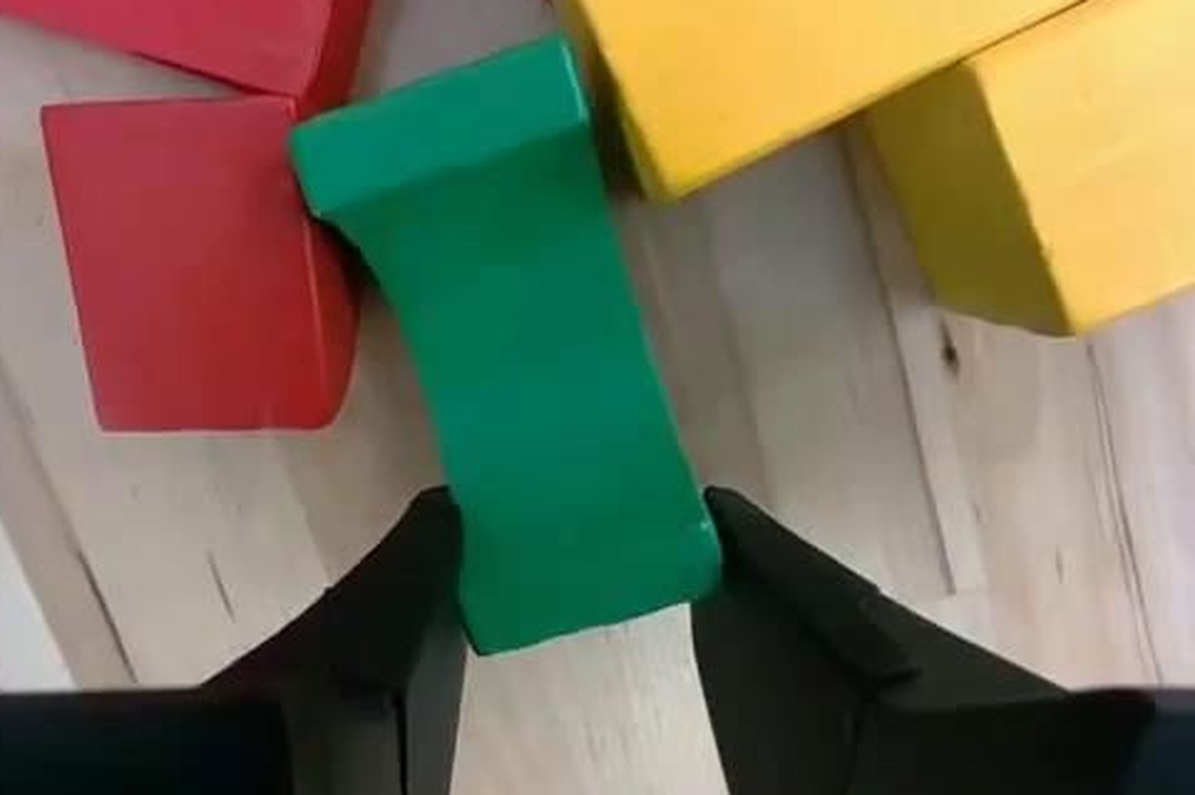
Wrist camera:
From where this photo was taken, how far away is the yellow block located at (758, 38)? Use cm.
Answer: 7.5cm
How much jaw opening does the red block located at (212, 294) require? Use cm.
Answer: 3.2cm
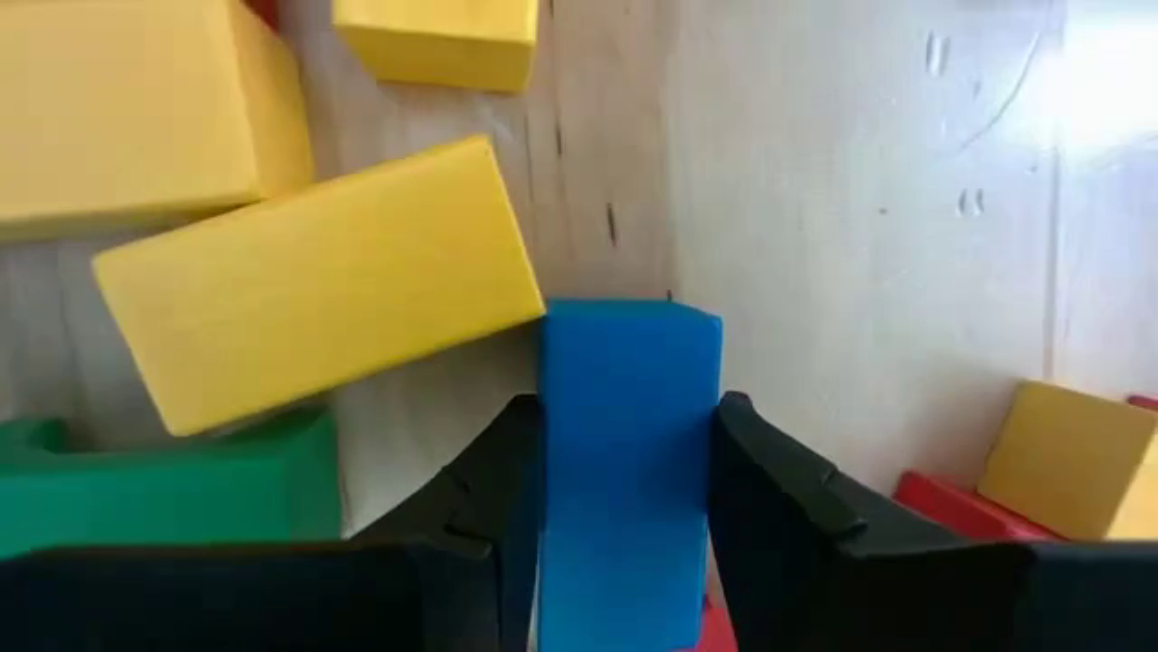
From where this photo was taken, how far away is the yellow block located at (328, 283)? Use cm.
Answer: 8.9cm
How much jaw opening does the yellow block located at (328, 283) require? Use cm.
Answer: 2.9cm
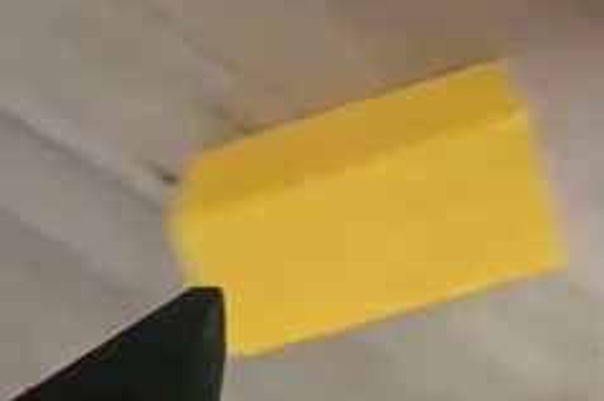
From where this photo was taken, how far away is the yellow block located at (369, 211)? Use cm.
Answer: 14.2cm
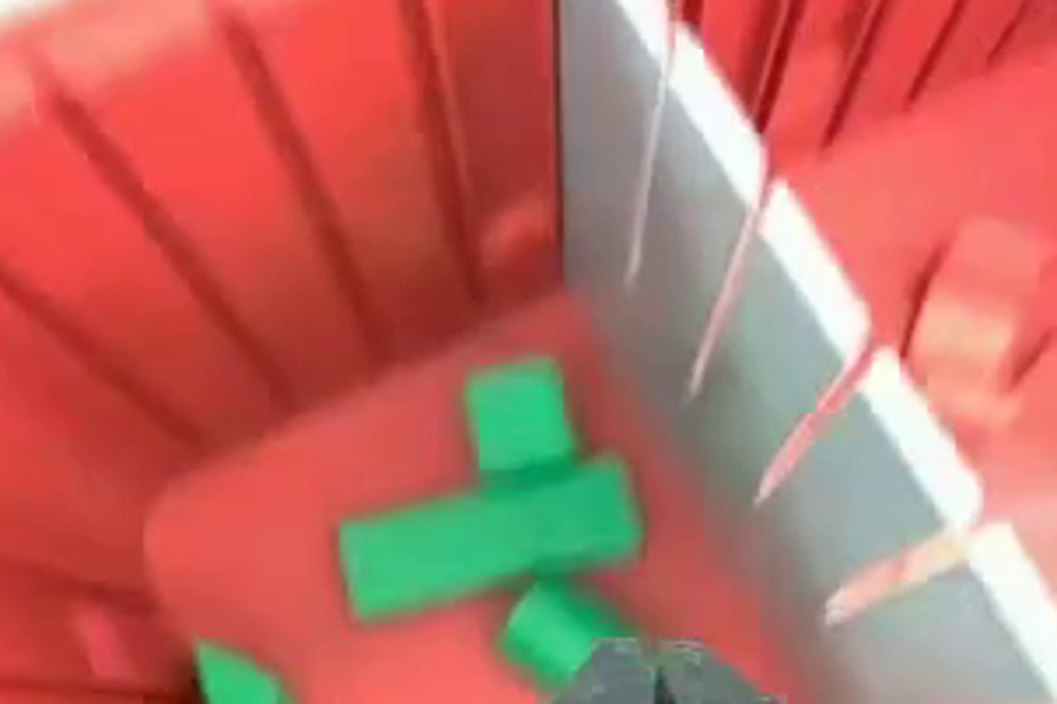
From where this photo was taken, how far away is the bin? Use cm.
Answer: 25.1cm
